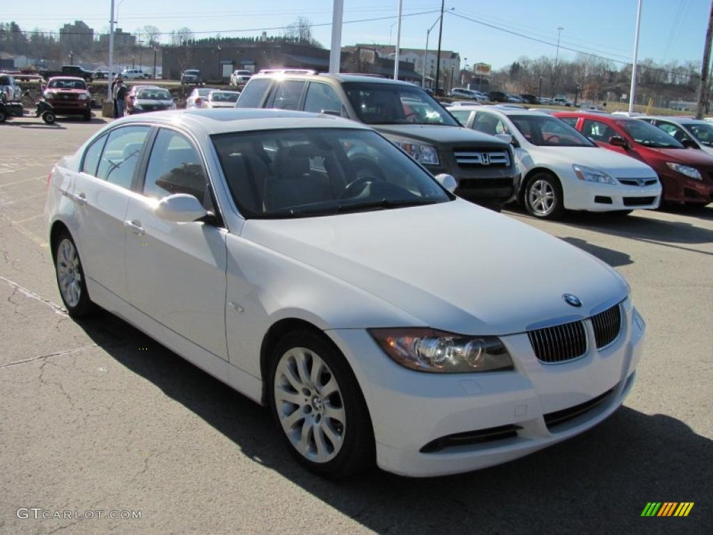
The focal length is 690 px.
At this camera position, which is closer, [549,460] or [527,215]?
[549,460]

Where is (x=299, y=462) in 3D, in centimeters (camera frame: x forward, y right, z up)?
(340, -28, -96)

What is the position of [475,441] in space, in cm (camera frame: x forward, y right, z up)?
(297, 51, -75)

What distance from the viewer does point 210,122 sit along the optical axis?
4328 millimetres

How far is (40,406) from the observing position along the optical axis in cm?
405

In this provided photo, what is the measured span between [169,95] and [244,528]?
110 ft

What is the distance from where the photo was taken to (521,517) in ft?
9.93

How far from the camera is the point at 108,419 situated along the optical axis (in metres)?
3.91

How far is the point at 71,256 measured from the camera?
537 cm

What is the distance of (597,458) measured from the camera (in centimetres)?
354

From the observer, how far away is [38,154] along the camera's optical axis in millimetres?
17047

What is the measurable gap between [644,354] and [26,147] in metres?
18.1

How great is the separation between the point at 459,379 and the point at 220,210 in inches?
67.5

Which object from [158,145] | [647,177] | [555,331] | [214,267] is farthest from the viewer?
[647,177]

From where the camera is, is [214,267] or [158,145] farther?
[158,145]

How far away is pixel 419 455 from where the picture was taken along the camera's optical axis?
290cm

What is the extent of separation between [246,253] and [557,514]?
194 cm

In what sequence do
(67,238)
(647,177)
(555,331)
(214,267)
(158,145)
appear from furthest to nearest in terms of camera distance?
(647,177)
(67,238)
(158,145)
(214,267)
(555,331)

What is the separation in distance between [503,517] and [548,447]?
0.55 meters

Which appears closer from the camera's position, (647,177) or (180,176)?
(180,176)

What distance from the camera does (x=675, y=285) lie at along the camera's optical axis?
7.09 m

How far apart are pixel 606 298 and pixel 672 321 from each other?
113 inches

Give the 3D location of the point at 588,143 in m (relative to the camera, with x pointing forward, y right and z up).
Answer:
(11.63, 3.90, 2.10)
